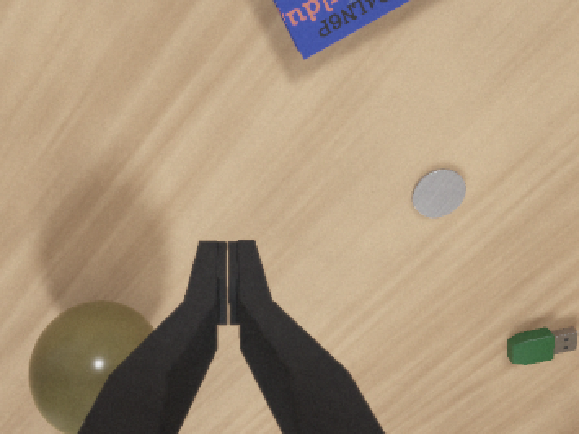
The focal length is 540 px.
In the photo, the coin at (439, 193) is found to the right of the gripper.
Before approaching the ball at (80, 359), the arm must first move 2.2 inches to the left and 3.0 inches down.
To point right at the USB stick at (540, 345), the image-frame shift for the gripper is down.
Measured from the fingertips, the spot at (382, 423) is 8.7 inches away.
The off-center distance of the USB stick at (540, 345) from the gripper centerline is 6.0 inches to the right.
